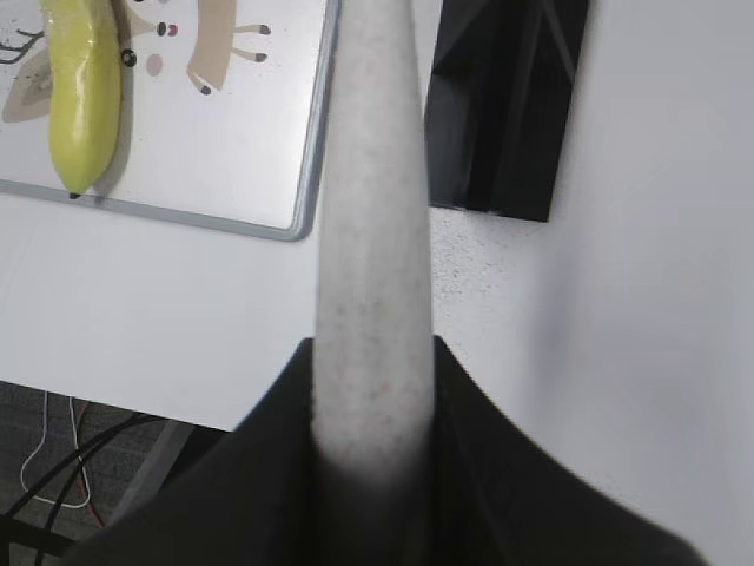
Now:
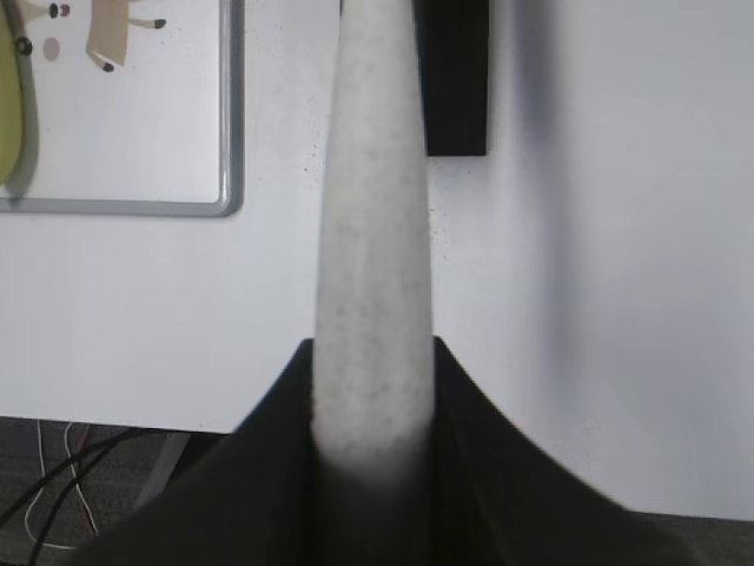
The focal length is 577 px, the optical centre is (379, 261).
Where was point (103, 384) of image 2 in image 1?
[156, 380]
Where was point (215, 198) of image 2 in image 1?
[287, 225]
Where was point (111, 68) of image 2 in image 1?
[208, 92]
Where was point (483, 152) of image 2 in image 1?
[545, 219]
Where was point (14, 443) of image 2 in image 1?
[19, 396]
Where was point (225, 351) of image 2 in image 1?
[275, 366]
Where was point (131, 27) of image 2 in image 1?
[233, 56]
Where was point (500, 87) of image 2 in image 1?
[569, 163]
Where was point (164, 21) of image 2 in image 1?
[265, 56]
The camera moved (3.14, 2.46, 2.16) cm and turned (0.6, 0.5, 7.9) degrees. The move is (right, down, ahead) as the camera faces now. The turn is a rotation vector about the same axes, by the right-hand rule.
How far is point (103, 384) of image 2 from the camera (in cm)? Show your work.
Same point in image 1: (156, 380)
Lens distortion: small
With the camera's turn undone = (156, 380) rotated by (-0.6, -0.5, -7.9) degrees = (169, 417)
Shift in x = 169 - 103 = 66 px
Pixels from centre = 169 - 379 = -210 px
Depth = (focal length * move right - pixels from centre * move ahead) / shift = (577 * 3.14 - (-210) * 2.16) / 66 = (1811.78 - (-453.6)) / 66 = 2265.38 / 66 = 34.3 cm
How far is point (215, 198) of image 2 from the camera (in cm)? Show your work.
Same point in image 1: (287, 225)
Lens distortion: small
With the camera's turn undone = (287, 225) rotated by (-0.6, -0.5, -7.9) degrees = (278, 244)
Shift in x = 278 - 215 = 63 px
Pixels from centre = 278 - 379 = -101 px
Depth = (focal length * move right - pixels from centre * move ahead) / shift = (577 * 3.14 - (-101) * 2.16) / 63 = (1811.78 - (-218.16)) / 63 = 2029.94 / 63 = 32.2 cm
